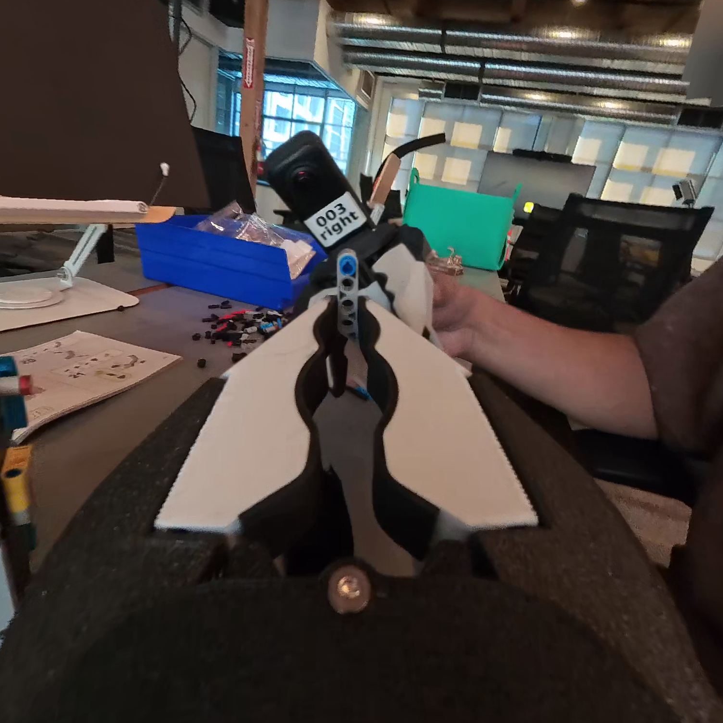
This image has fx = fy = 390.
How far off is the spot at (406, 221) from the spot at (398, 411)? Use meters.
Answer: 1.486
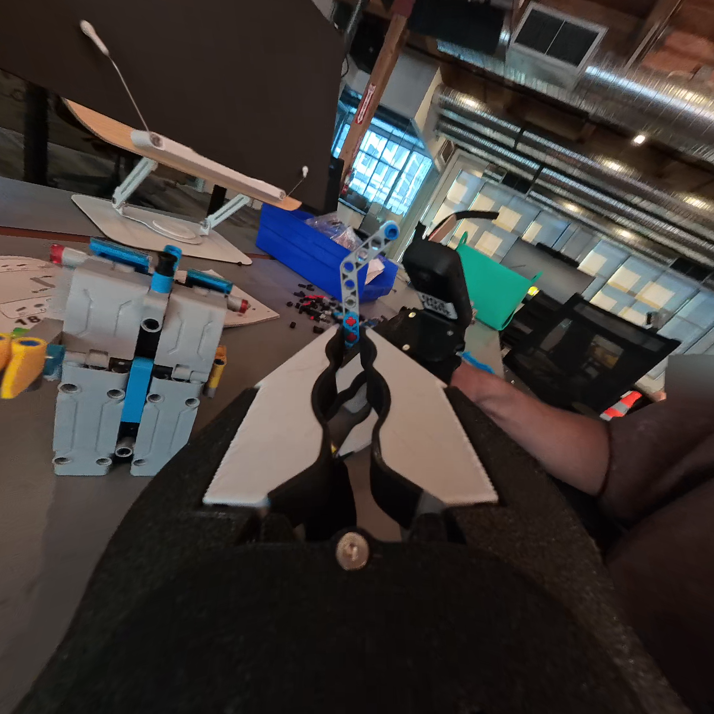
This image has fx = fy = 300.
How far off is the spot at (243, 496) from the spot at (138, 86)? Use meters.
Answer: 0.461
